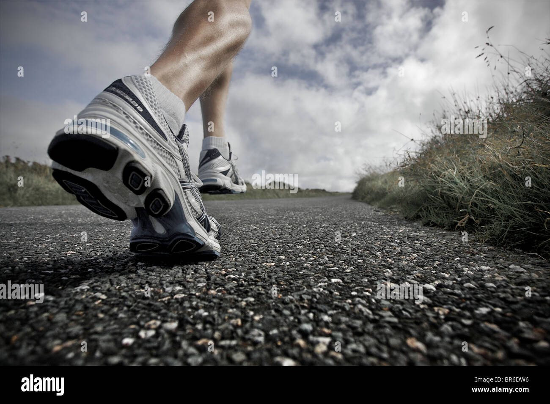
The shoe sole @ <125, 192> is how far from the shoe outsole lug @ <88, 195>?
0.043 m
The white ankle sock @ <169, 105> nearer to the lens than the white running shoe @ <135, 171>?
no
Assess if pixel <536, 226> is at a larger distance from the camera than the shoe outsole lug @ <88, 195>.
yes
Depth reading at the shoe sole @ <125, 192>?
0.374 m
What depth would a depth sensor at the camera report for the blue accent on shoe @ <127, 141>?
0.351 m
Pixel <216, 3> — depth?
0.453 m
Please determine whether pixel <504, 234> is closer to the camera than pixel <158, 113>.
no
